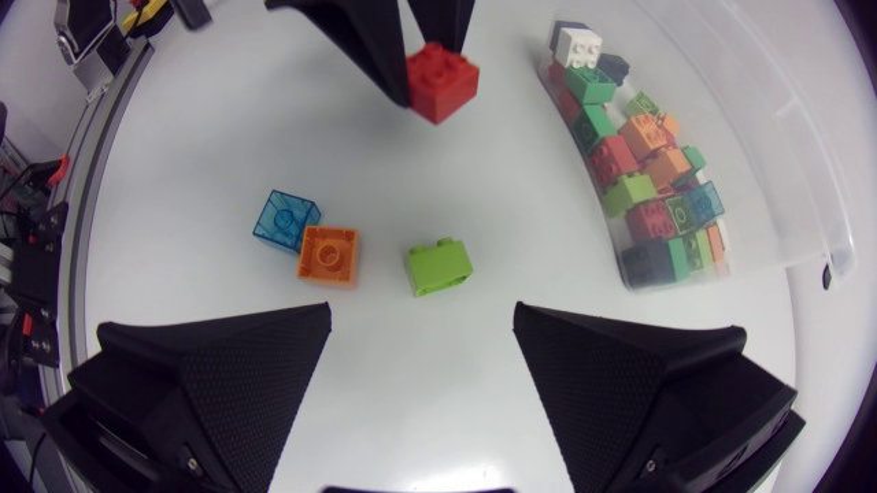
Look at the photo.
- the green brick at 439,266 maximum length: 34mm
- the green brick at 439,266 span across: 23mm
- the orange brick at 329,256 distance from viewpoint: 178mm
